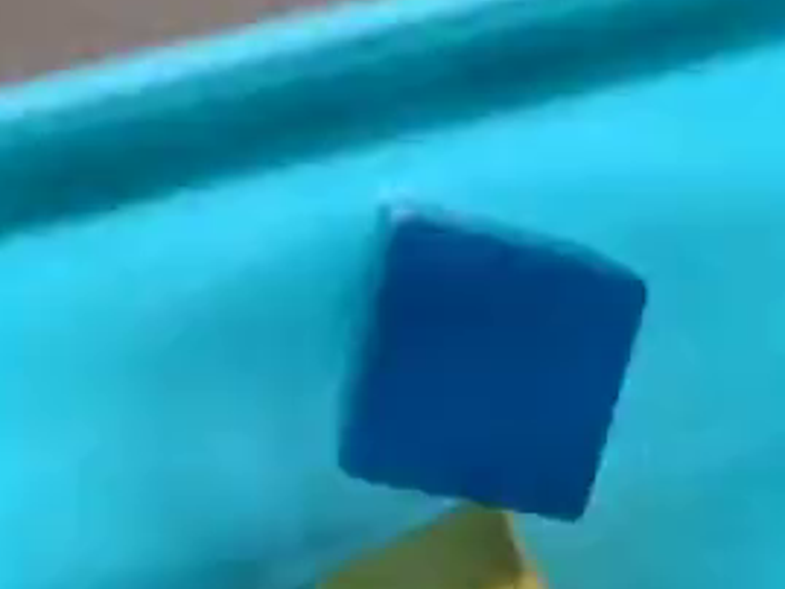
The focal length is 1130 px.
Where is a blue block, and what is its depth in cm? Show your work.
Location: (488, 363)
Opposite edges: (464, 497), (521, 231)
Size in the image = sqrt((521 - 464)**2 + (497 - 231)**2) = 272 px
Physical size ~ 5.1 cm
Depth = focal length * physical size / size in the image = 1130 * 5.1 / 272 = 21.2 cm
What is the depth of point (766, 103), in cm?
24.9
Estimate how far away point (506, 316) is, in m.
0.207
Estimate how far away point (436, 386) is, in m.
0.209
